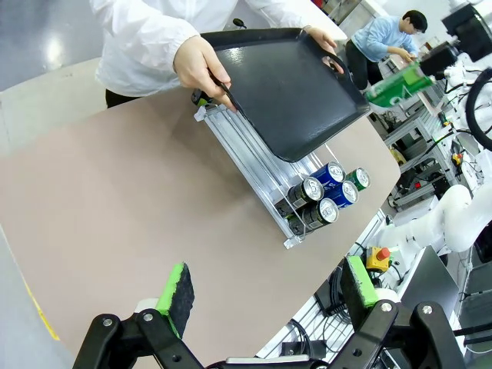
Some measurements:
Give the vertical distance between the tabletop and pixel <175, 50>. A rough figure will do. Its height is 21 cm.
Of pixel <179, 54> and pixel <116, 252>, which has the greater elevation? It's pixel <179, 54>.
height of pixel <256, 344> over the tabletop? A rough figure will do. Its height is 0 cm.
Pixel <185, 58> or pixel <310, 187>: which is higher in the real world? Pixel <185, 58> is higher.
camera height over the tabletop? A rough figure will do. It's 51 cm up.
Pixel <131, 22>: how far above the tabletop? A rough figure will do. It's 18 cm up.
